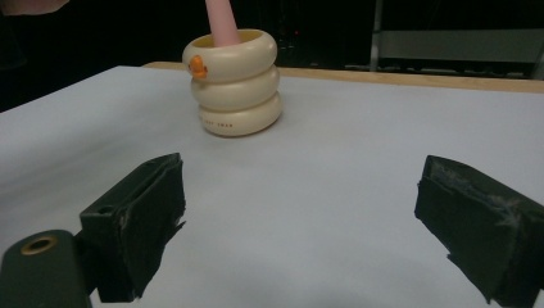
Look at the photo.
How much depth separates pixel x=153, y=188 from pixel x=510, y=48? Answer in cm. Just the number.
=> 125.5
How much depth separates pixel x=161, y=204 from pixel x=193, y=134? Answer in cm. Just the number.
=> 25.8
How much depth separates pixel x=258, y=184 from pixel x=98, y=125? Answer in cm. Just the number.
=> 14.3
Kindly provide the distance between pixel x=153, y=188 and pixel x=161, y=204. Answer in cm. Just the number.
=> 0.7
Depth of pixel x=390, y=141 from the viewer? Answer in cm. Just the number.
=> 27.7
